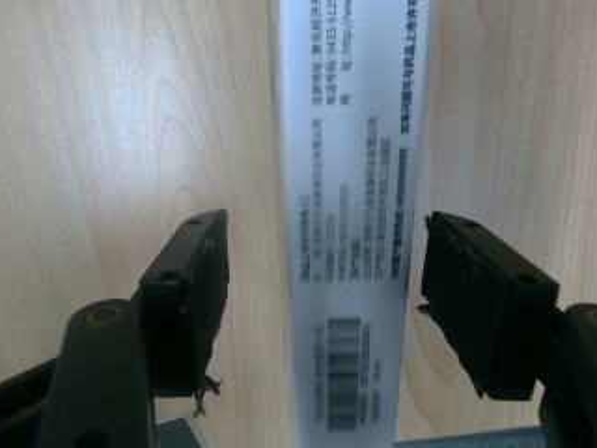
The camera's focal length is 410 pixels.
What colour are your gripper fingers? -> My gripper fingers are black.
Depth of the spot at pixel 392,286 from the viewer? Answer in a sentence. -> The image puts the spot at pixel 392,286 at a depth of 3.3 in.
How much further from the lens than the carton seen at 353,280 is the spot at pixel 573,215? Answer in a sentence. -> With the carton seen at 353,280 set to zero depth, the spot at pixel 573,215 sits at 4.3 in.
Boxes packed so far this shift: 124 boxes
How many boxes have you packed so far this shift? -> 124 boxes
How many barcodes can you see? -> One
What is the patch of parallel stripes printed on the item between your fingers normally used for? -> Scanning to identify a product
